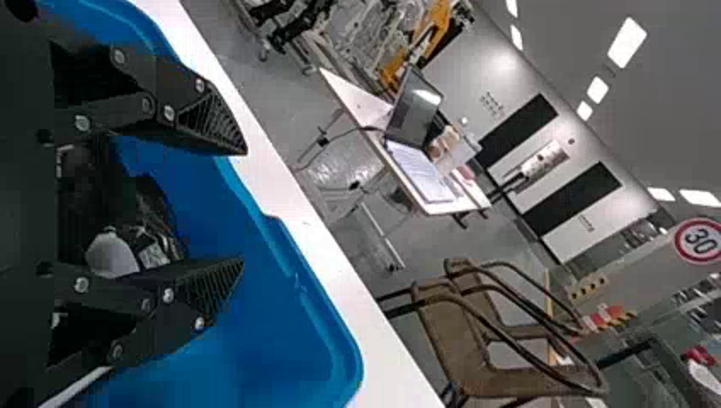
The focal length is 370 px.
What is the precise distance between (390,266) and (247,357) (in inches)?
80.86

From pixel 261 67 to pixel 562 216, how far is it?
8064 millimetres

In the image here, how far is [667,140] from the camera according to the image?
5312 millimetres

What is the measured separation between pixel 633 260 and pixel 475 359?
6.896 meters

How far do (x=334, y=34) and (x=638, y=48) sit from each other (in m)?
3.708

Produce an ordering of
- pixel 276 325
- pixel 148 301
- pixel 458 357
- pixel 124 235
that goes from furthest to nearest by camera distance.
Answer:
pixel 458 357, pixel 276 325, pixel 124 235, pixel 148 301

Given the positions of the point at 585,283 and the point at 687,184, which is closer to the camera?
the point at 687,184

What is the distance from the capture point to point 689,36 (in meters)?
3.303

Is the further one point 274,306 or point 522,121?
point 522,121

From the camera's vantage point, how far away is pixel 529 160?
27.584 ft

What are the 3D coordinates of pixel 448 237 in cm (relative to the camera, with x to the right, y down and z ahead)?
(83.8, 35.8, 379.0)

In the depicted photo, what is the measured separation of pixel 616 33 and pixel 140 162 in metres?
5.579

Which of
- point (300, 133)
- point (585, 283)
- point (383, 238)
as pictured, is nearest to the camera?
point (383, 238)

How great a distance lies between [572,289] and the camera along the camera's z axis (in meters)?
7.218

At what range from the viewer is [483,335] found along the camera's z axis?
5.399 ft

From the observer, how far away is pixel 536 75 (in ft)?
25.483

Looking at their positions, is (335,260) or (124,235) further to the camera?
(335,260)

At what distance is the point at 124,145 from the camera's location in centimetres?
28.2

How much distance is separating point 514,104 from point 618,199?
322.6 cm

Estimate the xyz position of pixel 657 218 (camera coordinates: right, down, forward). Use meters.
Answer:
(6.516, 0.363, 8.195)

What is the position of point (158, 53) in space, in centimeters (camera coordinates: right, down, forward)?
(-16.0, -11.5, 28.2)

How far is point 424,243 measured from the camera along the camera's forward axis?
10.043ft

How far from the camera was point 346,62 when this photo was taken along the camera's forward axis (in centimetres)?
487.3
